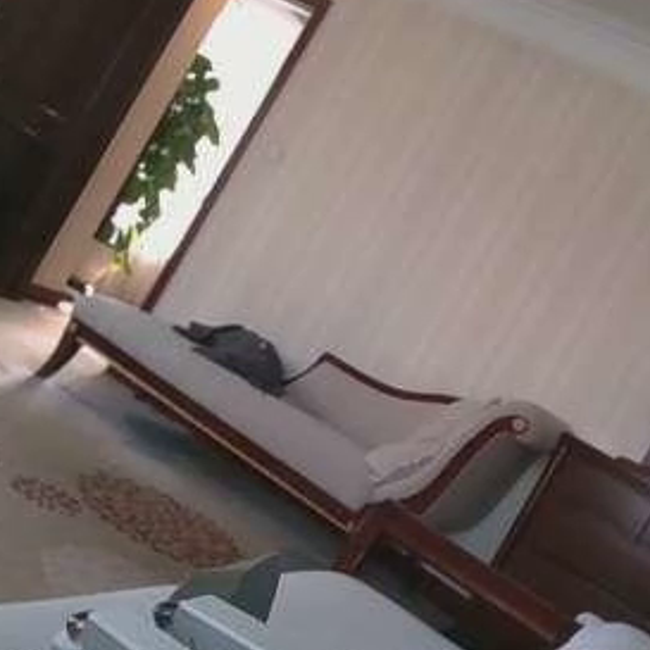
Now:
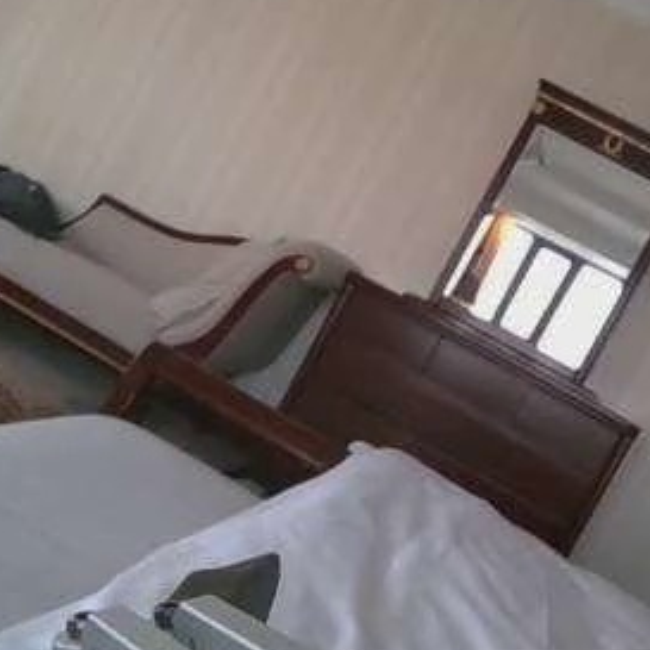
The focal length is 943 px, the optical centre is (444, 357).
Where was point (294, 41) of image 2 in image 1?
[511, 209]
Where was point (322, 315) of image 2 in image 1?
[535, 475]
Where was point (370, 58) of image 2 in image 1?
[585, 224]
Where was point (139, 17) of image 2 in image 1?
[367, 191]
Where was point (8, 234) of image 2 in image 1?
[240, 389]
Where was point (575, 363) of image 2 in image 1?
out of view
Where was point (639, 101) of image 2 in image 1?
out of view
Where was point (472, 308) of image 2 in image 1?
out of view
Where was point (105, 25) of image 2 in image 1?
[337, 198]
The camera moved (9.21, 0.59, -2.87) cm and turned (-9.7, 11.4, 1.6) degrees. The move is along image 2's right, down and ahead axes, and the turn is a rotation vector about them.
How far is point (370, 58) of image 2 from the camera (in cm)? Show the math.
Same point in image 1: (585, 224)
Lens distortion: small
With the camera's turn undone = (585, 224) rotated by (9.7, -11.4, -1.6) degrees = (392, 56)
Shift in x = 392 - 370 = 22 px
Pixels from centre = 392 - 444 = -52 px
Depth = (focal length * move right - pixels from centre * move ahead) / shift = (943 * 9.21 - (-52) * (-2.87)) / 22 = (8685.03 - 149.24) / 22 = 8535.79 / 22 = 388.0 cm
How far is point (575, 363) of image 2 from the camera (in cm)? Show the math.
Same point in image 1: out of view, so can't triangulate
Depth by eye ≈ 369.6 cm
